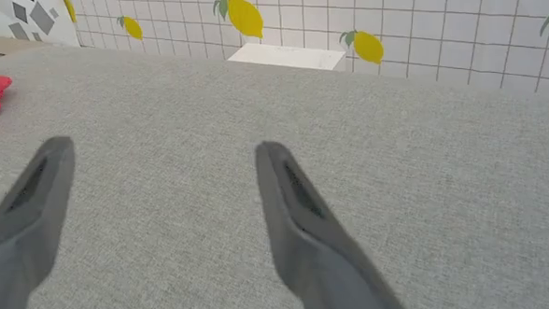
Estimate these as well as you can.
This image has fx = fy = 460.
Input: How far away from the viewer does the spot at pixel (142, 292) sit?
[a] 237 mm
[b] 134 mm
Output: [a] 237 mm
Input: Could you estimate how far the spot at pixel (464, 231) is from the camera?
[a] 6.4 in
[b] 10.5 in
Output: [b] 10.5 in
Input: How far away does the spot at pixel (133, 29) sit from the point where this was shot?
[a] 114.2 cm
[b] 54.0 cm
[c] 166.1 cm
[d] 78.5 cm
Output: [a] 114.2 cm
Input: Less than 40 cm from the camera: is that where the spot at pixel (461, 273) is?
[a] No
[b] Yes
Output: [b] Yes
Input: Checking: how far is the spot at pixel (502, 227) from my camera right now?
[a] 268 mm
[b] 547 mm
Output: [a] 268 mm
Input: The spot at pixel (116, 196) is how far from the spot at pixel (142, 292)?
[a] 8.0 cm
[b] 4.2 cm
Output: [a] 8.0 cm
